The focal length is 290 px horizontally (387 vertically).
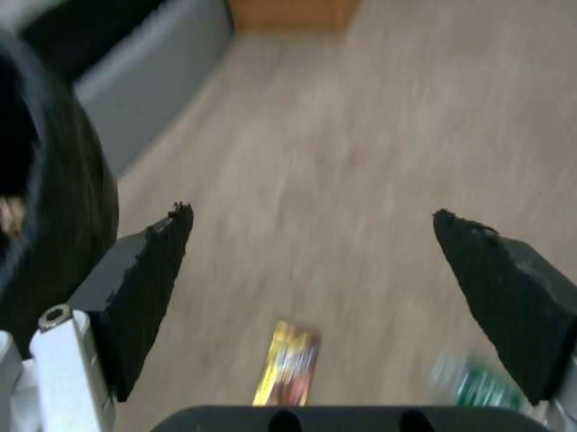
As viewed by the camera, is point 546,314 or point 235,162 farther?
point 235,162

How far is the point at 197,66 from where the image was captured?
881 millimetres

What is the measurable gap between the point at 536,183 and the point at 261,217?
19.24 inches

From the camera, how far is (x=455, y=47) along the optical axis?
71.8cm

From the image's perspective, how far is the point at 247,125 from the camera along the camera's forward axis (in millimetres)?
747

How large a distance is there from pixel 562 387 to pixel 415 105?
0.653 m

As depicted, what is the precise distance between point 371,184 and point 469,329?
0.250m

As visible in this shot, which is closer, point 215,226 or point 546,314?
point 546,314

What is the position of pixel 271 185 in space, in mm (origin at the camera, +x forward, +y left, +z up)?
(626, 37, 51)

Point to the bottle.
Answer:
(481, 384)

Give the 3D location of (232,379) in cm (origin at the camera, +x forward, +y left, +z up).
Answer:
(44.3, 8.6, -18.7)

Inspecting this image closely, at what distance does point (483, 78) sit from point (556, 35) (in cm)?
18.9

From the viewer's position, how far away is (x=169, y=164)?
0.737 m

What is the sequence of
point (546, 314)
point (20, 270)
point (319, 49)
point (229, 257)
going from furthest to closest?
point (319, 49), point (229, 257), point (20, 270), point (546, 314)

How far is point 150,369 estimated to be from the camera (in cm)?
48.1

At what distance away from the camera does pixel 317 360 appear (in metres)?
0.430

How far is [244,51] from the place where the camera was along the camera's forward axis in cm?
94.9

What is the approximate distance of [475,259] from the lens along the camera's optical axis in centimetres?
9.6
